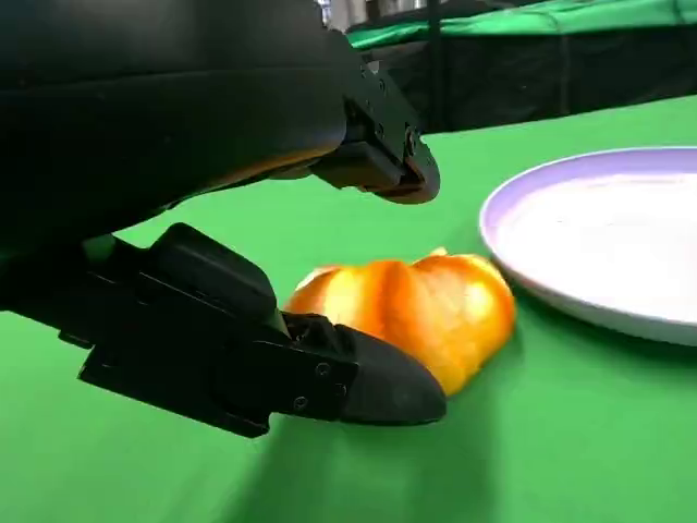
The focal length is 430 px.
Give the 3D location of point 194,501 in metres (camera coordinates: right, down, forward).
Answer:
(-0.058, 0.087, 0.154)

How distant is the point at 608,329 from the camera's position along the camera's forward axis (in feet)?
0.622

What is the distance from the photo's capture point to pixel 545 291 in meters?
0.195

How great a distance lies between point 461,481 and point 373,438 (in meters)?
0.036

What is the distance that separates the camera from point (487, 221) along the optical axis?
0.864 ft

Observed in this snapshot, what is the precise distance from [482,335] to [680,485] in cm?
7.4

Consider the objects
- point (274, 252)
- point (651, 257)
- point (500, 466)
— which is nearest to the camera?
point (500, 466)

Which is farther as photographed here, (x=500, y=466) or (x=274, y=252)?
(x=274, y=252)

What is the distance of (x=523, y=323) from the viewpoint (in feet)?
0.671

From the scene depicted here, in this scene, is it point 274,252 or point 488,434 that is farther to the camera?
point 274,252

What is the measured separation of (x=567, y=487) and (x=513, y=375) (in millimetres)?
51

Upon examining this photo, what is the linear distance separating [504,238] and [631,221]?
0.077m

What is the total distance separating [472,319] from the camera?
16.8 cm

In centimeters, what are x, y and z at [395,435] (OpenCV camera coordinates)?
(1.6, 6.6, 16.3)

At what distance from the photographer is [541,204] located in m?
0.296

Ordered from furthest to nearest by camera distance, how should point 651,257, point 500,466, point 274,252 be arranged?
point 274,252 → point 651,257 → point 500,466

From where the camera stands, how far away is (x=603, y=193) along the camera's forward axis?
29.3 centimetres

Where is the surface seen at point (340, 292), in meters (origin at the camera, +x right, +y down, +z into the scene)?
(-0.005, 0.011, 0.167)

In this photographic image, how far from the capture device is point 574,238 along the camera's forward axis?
0.260 m

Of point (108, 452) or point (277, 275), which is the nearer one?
point (108, 452)

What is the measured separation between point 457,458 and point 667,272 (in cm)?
15.1

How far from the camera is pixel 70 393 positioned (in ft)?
0.734

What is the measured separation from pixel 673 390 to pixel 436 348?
89mm
